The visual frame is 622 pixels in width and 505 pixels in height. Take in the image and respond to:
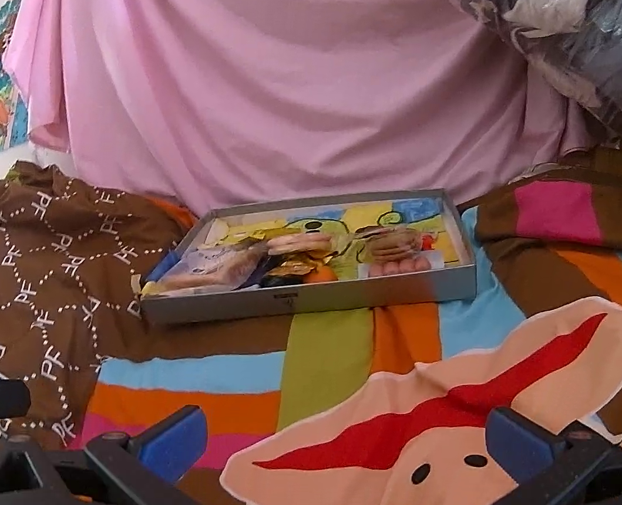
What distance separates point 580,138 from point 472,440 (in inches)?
20.45

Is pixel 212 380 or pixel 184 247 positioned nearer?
pixel 212 380

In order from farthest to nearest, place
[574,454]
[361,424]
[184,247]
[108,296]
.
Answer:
[184,247]
[108,296]
[361,424]
[574,454]

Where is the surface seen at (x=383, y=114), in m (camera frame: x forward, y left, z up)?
(0.611, -0.102, 0.204)

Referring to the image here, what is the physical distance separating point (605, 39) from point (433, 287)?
1.058 feet

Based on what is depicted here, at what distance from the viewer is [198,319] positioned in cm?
44.5

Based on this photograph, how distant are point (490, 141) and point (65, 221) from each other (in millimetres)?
605

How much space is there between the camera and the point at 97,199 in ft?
1.907

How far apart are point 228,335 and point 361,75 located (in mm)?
437

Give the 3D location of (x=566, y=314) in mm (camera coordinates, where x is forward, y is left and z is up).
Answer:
(278, -187, -42)

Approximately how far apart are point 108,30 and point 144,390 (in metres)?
0.605

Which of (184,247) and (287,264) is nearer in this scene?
(287,264)

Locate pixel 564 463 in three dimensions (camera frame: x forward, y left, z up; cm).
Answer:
(6.6, -4.8, -3.9)

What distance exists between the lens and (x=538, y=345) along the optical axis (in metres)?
0.279

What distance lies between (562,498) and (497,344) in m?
0.289

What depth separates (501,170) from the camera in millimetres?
588

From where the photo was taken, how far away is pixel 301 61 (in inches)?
25.09

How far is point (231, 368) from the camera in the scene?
14.85 inches

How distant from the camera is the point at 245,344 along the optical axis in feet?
1.318

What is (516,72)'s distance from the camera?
23.76 inches

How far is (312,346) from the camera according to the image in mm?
383

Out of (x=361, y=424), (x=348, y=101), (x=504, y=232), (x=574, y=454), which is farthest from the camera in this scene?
(x=348, y=101)

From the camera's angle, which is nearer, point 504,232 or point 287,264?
point 504,232
